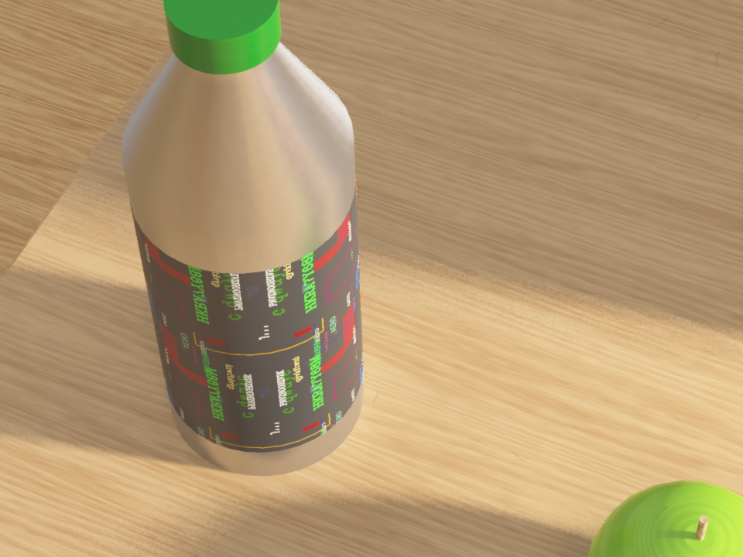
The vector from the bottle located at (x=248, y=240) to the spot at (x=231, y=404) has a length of 8 cm.
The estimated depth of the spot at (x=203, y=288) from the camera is 52 cm.
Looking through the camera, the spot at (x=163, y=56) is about 72 cm away.
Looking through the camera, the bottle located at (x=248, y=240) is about 50 cm away.
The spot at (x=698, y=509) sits 53 cm from the camera.
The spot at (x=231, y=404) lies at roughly 57 cm from the camera.
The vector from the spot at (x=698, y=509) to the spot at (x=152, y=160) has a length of 19 cm.
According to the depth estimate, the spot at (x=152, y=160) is 50 cm from the camera.
